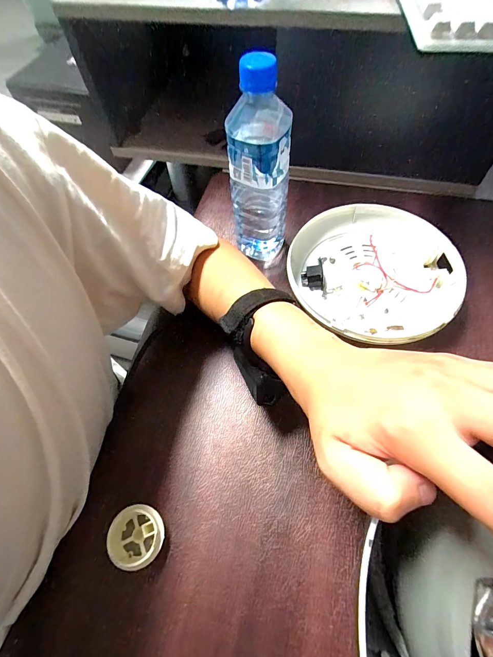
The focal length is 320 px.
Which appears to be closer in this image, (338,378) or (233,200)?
(338,378)

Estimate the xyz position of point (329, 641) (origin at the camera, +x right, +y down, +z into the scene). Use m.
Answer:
(0.065, 0.246, 0.248)

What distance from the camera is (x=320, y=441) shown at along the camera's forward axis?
16.3 centimetres

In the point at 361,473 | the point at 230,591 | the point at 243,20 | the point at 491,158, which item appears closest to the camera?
the point at 361,473

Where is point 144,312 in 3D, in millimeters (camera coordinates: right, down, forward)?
(-171, -28, 536)

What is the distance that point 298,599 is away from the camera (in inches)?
10.32

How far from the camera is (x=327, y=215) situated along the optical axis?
0.430 metres

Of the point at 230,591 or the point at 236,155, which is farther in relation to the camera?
the point at 236,155

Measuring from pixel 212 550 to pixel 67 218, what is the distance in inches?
11.63

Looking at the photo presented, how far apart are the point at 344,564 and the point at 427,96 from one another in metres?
0.473

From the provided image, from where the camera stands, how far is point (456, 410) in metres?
0.132

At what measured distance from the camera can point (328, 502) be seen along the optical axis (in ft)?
0.970

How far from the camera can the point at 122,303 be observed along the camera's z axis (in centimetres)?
31.4

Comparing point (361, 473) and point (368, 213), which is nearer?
point (361, 473)

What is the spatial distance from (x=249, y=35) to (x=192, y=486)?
0.515m

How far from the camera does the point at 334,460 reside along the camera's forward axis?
0.152 meters

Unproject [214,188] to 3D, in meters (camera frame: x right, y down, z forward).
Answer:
(-0.055, -0.244, 0.552)

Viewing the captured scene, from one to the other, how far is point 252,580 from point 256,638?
3.7 cm

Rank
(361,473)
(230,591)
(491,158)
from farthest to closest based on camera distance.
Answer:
(491,158)
(230,591)
(361,473)

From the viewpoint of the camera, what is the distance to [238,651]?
0.250 m

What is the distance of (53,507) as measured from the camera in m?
0.231

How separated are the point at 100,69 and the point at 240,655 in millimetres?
694
